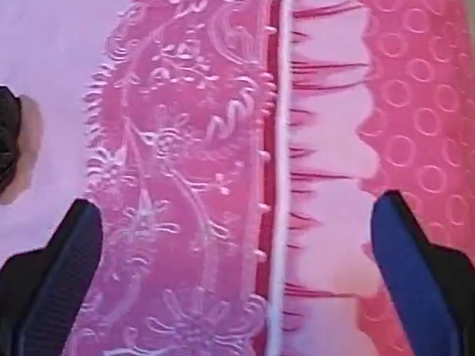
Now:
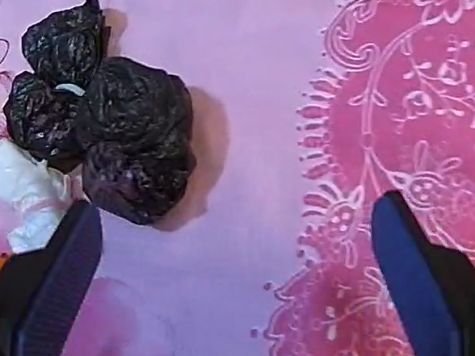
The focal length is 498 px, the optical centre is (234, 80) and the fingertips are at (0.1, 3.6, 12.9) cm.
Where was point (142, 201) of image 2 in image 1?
out of view
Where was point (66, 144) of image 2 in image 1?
out of view
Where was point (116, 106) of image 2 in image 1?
out of view
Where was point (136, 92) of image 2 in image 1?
out of view
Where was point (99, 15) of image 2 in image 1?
out of view
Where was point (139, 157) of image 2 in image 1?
out of view
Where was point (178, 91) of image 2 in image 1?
[1, 96]
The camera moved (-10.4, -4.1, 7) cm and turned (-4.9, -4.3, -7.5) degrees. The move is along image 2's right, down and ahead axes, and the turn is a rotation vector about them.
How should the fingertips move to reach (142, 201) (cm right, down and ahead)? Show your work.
In image 1: out of view, so can't triangulate
Estimated depth: about 23.5 cm
Right of the camera: about -4.5 cm
Down from the camera: about 5.9 cm
Offset = (right, down, depth) - fingertips = (-4.5, 5.9, 23.5) - (0.1, 3.6, 12.9) = (-4.6, 2.3, 10.6) cm
If I closed now, would that point be between the fingertips? no
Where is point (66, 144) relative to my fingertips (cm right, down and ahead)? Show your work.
In image 1: out of view, so can't triangulate
Estimated depth: about 27.6 cm
Right of the camera: about -9.8 cm
Down from the camera: about 3.7 cm
Offset = (right, down, depth) - fingertips = (-9.8, 3.7, 27.6) - (0.1, 3.6, 12.9) = (-9.9, 0.1, 14.7) cm
If I closed now, would that point be between the fingertips? no
